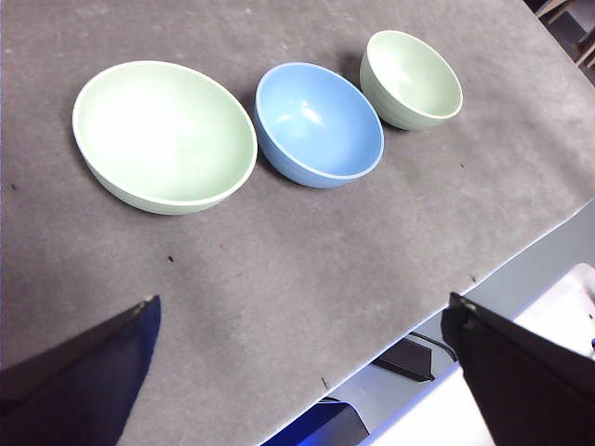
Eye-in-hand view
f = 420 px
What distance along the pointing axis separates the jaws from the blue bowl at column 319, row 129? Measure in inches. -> 14.1 in or so.
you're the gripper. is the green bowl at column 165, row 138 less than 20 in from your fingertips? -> Yes.
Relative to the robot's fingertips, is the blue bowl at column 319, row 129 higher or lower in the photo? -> The blue bowl at column 319, row 129 is higher in the photo.
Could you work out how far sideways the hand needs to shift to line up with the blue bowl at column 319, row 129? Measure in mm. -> 17 mm right or so.
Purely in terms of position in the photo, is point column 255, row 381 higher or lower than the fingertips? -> Point column 255, row 381 is lower in the photo.
